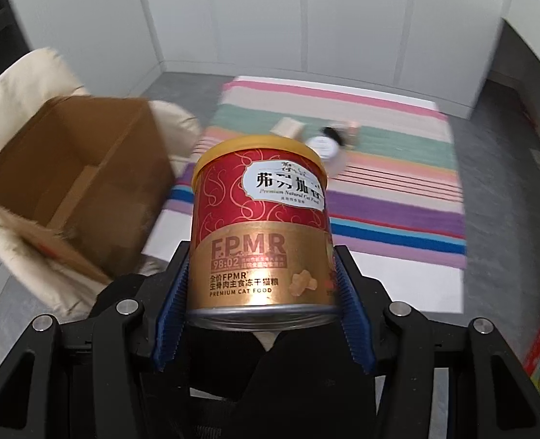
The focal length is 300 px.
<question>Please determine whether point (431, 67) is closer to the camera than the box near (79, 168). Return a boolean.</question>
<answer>False</answer>
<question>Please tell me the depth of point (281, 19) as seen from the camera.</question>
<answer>115.0 centimetres</answer>
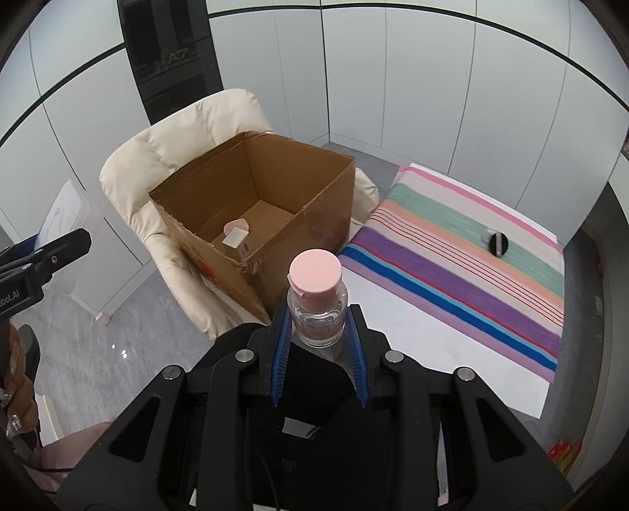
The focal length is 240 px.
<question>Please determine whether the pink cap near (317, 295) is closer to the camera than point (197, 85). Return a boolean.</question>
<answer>True</answer>
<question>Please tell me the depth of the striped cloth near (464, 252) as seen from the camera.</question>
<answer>46.3 centimetres</answer>
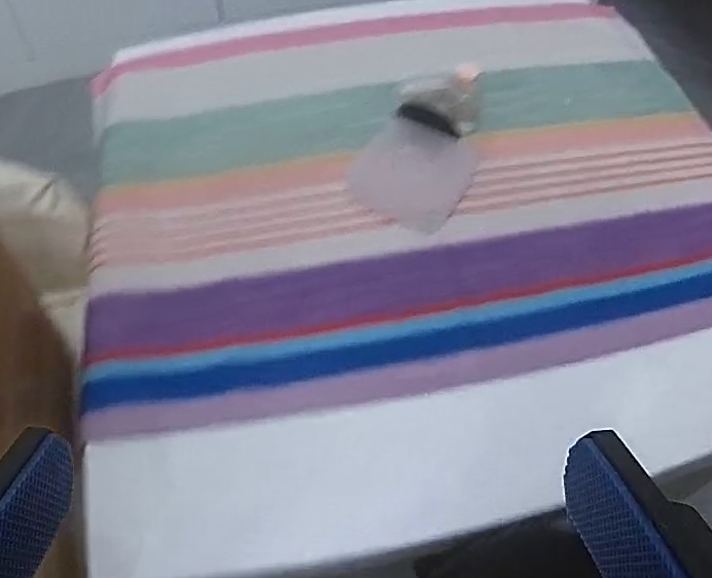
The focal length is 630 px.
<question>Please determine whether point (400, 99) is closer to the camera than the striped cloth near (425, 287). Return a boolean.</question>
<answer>False</answer>
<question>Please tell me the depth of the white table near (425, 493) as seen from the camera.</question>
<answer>35.7 centimetres</answer>
